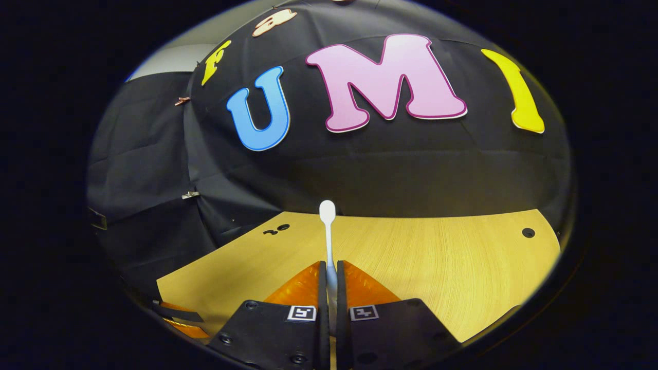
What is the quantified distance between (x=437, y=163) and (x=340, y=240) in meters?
0.337

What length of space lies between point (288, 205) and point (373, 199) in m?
0.356

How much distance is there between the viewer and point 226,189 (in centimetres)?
76.2

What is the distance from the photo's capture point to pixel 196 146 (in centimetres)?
69.7

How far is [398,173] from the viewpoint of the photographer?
0.387m

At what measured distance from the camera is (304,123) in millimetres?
434

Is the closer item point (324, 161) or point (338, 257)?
point (338, 257)

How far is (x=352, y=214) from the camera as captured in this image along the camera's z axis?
0.535 m

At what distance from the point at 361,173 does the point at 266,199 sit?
0.454 m

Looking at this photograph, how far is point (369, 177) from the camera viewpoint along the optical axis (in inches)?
16.98

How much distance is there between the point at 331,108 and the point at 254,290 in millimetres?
527

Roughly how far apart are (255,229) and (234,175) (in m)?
0.319

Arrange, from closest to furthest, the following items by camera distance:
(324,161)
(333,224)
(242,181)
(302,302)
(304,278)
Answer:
1. (302,302)
2. (304,278)
3. (324,161)
4. (333,224)
5. (242,181)

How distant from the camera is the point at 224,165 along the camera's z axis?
70.9cm

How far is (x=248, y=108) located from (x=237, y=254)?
1.912 feet

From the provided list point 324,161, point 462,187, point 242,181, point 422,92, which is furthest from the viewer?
point 242,181

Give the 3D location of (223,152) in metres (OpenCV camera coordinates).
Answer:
(-0.492, -0.205, 0.658)

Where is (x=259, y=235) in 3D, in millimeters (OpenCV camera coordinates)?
(-259, 192, 572)

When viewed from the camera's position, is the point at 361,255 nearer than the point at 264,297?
No

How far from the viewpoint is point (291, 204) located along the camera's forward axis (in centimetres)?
64.6

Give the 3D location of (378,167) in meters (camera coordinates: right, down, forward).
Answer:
(0.129, -0.065, 0.405)

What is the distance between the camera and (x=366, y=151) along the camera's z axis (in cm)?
39.7

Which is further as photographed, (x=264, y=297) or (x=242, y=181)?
(x=242, y=181)
